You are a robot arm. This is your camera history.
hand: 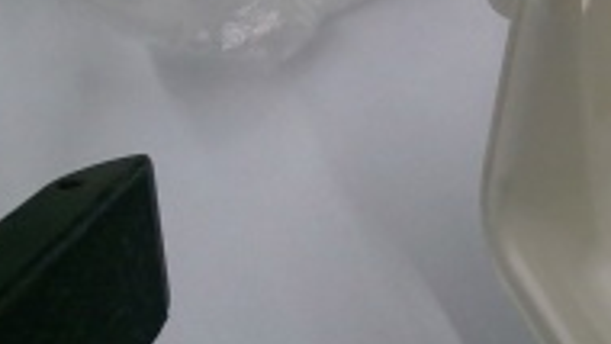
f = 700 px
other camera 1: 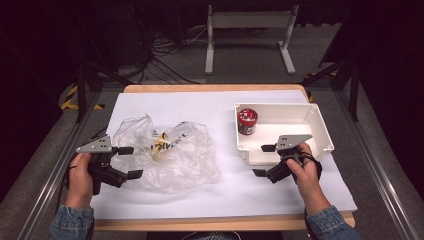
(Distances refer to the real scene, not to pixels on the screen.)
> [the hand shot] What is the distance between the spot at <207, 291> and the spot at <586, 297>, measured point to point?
about 90mm
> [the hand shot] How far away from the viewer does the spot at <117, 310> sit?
about 82mm
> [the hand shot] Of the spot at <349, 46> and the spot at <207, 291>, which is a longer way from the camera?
the spot at <349, 46>
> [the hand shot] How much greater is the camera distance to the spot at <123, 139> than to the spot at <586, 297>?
about 67mm
